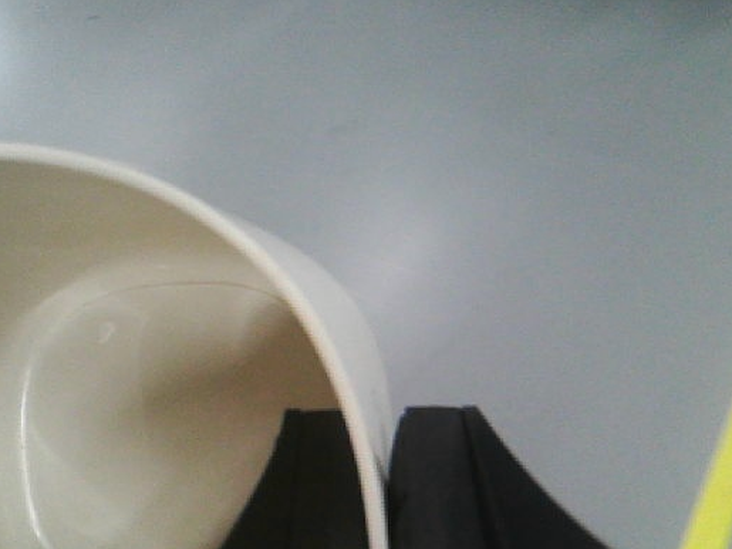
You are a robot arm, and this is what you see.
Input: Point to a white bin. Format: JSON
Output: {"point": [111, 376]}
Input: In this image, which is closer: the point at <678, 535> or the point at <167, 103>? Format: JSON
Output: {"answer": "point at <678, 535>"}
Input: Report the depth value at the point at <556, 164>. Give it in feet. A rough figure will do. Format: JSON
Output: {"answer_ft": 5}
